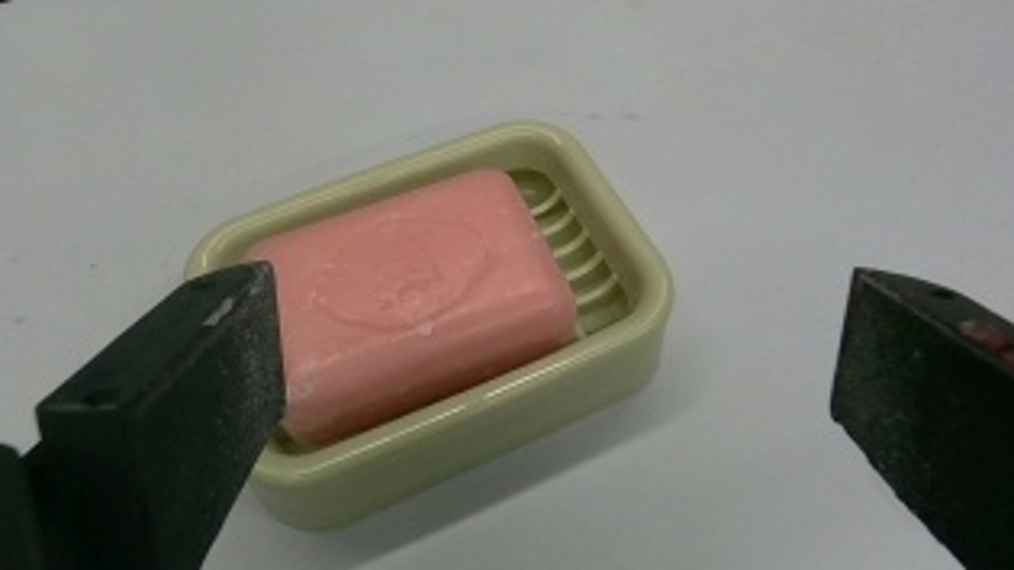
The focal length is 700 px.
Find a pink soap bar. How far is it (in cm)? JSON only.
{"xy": [426, 301], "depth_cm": 17.0}
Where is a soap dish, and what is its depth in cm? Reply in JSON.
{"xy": [326, 484], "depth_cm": 16.4}
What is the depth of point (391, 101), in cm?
27.1
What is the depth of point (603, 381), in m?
0.186
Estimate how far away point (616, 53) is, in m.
0.283
